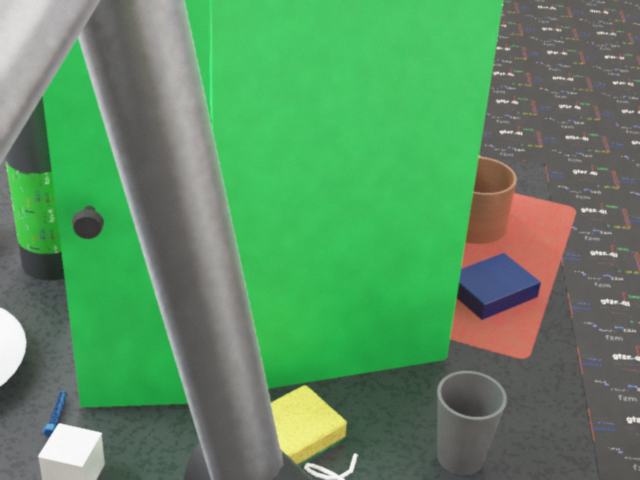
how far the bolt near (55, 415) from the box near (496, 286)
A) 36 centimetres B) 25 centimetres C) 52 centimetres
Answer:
C
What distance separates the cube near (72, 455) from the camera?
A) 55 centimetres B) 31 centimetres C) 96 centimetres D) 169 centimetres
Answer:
C
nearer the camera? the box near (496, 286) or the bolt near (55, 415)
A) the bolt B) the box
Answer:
A
